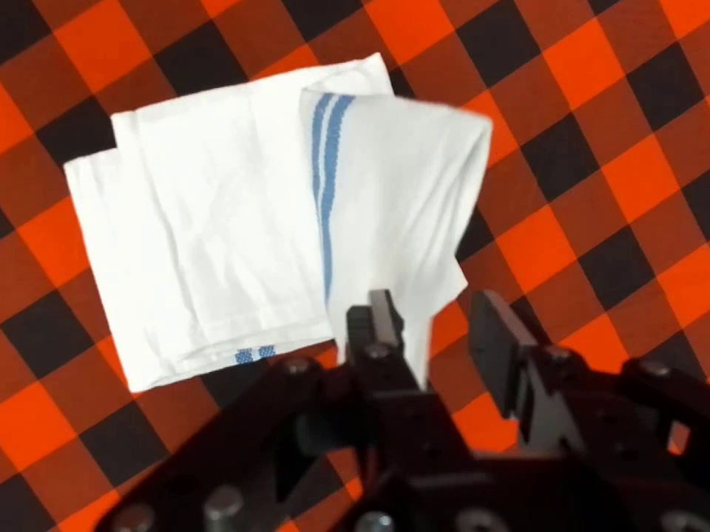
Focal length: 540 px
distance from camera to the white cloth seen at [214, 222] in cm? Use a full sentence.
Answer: The depth at the white cloth seen at [214, 222] is 32.1 cm.
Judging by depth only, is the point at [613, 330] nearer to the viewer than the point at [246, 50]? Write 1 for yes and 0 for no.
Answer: 0
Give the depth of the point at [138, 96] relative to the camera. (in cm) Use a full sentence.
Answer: In this image, the depth of the point at [138, 96] is roughly 31.0 cm.
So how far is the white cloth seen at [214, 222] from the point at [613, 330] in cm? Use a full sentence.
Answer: The distance of the white cloth seen at [214, 222] from the point at [613, 330] is about 26.9 cm.
